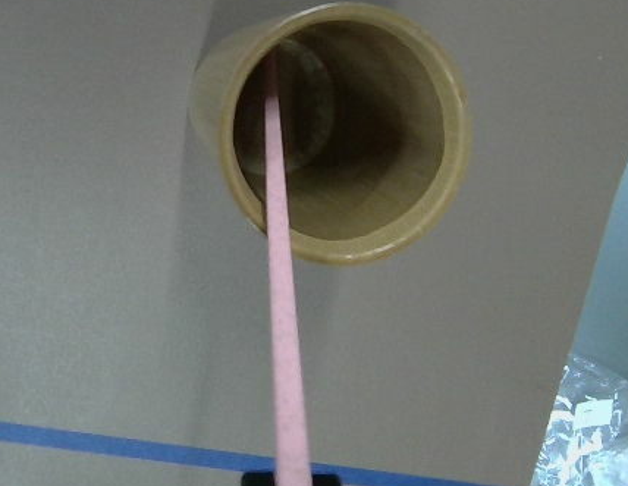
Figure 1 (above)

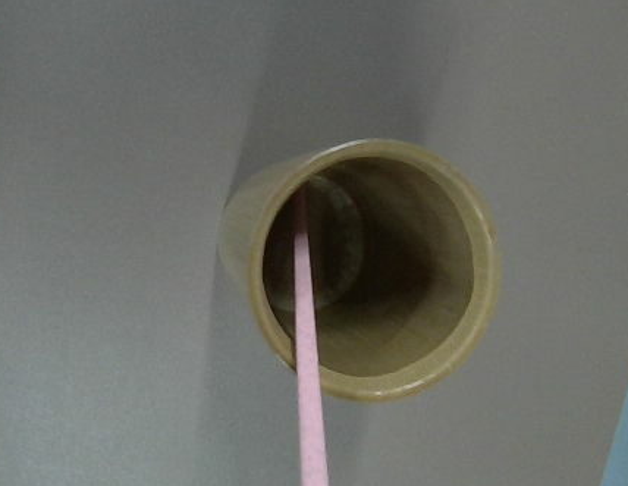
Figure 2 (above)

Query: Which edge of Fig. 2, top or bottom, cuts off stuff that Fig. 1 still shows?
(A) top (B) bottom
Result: B
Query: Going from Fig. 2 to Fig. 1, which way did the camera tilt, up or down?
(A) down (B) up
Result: A
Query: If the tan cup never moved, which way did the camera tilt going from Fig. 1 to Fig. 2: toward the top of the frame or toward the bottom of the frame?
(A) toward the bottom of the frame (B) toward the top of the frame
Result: B
